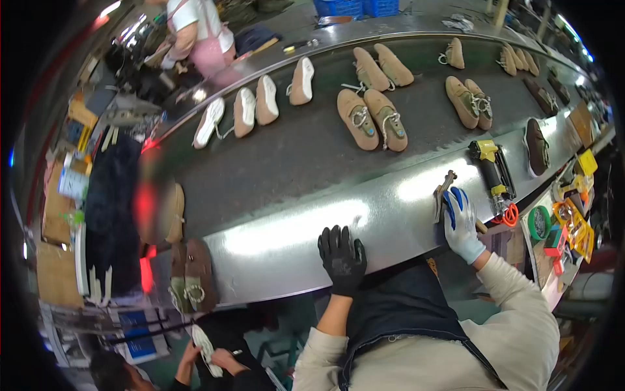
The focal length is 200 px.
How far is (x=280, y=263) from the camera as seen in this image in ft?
1.677

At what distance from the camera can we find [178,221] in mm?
635

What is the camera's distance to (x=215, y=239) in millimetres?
574

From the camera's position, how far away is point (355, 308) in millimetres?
489

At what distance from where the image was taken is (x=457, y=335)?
19.0 cm

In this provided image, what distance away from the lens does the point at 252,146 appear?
678 mm

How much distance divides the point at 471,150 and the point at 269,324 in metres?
1.319

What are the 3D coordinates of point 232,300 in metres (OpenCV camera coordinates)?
(-0.258, 0.306, 0.517)

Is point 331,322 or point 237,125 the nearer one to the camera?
point 331,322

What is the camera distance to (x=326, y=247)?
462mm

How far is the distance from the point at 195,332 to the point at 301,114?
0.975 metres

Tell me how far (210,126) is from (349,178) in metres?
0.616

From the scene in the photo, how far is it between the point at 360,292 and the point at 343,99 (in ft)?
1.935

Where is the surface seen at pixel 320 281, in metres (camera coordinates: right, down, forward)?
(0.008, 0.209, 0.486)

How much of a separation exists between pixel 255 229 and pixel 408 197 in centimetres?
42.9

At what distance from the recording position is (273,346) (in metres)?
1.007

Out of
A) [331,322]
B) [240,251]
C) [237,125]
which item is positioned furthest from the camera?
[237,125]

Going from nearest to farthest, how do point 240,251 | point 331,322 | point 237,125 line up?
point 331,322, point 240,251, point 237,125

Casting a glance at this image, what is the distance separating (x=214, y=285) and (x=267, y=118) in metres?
0.595

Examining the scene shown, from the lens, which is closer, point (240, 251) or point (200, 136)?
point (240, 251)

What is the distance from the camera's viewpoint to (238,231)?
0.562 meters

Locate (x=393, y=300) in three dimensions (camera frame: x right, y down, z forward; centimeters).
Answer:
(20.8, 27.3, 47.2)
